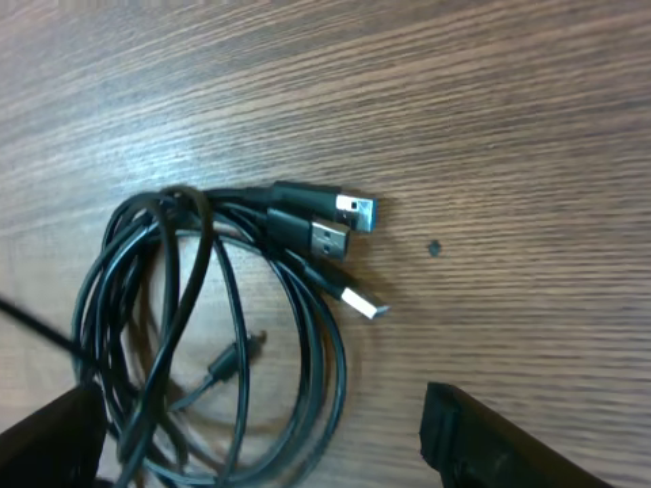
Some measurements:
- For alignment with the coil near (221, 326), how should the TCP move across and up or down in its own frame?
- left: 0.8 inches, down: 1.4 inches
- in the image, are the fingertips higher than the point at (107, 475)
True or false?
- true
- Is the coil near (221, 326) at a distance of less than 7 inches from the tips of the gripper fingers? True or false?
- true
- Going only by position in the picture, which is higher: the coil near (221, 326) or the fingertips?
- the coil near (221, 326)
